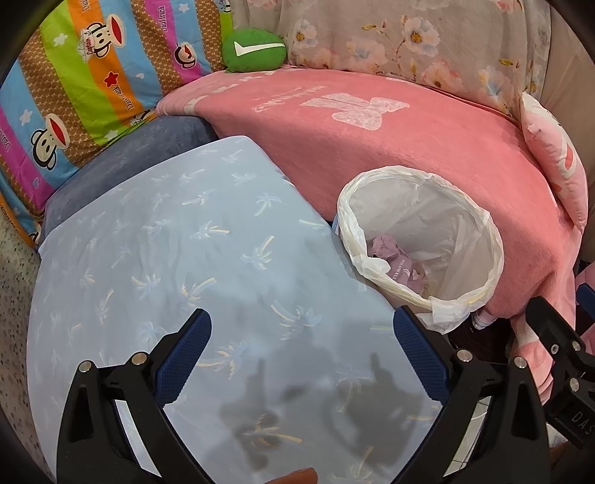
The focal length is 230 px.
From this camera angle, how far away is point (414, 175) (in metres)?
0.340

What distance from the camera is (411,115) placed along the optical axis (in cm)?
45.7

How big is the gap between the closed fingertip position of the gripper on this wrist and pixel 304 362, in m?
0.098

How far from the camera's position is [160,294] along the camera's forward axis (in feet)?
0.789

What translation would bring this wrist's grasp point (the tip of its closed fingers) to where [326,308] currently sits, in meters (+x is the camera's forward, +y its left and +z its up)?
(0.095, -0.024, -0.031)

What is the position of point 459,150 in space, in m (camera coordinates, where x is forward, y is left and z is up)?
(0.358, -0.320, 0.190)

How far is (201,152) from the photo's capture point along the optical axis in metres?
0.462

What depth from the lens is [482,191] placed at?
288mm

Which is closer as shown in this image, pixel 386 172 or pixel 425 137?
pixel 386 172

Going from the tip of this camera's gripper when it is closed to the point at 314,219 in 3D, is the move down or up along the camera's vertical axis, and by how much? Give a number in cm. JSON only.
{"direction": "up", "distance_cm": 6.7}

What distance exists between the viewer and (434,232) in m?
0.387

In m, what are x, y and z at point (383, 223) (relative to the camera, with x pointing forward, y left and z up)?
(0.420, -0.156, 0.039)

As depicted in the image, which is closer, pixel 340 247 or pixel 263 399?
pixel 263 399

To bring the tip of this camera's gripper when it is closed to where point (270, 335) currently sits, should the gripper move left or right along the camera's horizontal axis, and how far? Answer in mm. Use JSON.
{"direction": "left", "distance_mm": 31}

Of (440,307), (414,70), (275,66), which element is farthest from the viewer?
(275,66)

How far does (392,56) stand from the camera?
665mm

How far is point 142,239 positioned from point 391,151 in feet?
1.461

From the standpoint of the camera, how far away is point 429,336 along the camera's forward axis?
8.0 centimetres

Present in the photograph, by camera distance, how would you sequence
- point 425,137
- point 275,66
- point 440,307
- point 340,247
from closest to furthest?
1. point 440,307
2. point 340,247
3. point 425,137
4. point 275,66

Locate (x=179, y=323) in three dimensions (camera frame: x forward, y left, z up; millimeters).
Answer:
(217, 138, -89)

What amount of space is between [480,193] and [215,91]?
0.888 m

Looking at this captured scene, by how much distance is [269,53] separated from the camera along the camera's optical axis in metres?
0.886

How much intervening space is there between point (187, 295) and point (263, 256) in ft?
0.342

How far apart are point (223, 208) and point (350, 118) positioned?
318mm

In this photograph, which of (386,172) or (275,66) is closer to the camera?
(386,172)

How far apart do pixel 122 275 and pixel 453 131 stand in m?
0.721

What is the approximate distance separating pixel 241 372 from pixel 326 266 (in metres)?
0.146
